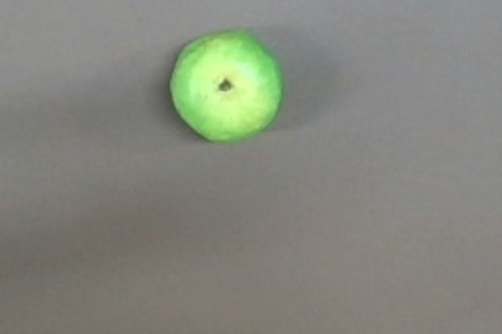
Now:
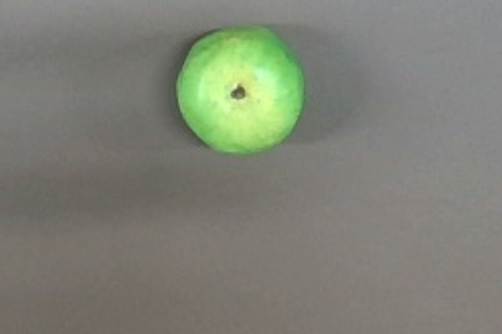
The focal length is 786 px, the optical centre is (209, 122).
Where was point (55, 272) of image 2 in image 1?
[77, 271]
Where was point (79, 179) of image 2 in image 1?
[91, 183]
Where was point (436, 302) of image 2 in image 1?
[421, 261]
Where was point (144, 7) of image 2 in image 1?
[135, 23]
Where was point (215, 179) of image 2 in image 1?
[212, 170]
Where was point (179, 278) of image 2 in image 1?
[189, 264]
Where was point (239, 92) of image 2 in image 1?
[226, 84]
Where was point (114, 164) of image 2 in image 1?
[121, 167]
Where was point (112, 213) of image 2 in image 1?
[123, 211]
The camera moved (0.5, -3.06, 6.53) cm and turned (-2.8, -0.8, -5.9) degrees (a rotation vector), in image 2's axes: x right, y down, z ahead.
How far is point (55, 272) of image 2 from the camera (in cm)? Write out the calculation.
Match in image 1: (77, 271)
Lens distortion: small
Without the rotation = (77, 271) rotated by (2.8, 0.8, 5.9) degrees = (77, 218)
Disparity in y = 218 - 272 = -54 px
Pixels from centre = 218 - 122 = 96 px
Depth = (focal length * move down - pixels from centre * move ahead) / disparity = (786 * (-3.06) - 96 * 6.53) / (-54) = (-2405.16 - 626.88) / (-54) = -3032.04 / (-54) = 56.1 cm
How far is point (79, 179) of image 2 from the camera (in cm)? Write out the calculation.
Match in image 1: (91, 183)
Lens distortion: small
Without the rotation = (91, 183) rotated by (2.8, 0.8, 5.9) degrees = (99, 133)
Disparity in y = 133 - 179 = -46 px
Pixels from centre = 133 - 122 = 11 px
Depth = (focal length * move down - pixels from centre * move ahead) / disparity = (786 * (-3.06) - 11 * 6.53) / (-46) = (-2405.16 - 71.83) / (-46) = -2476.99 / (-46) = 53.8 cm
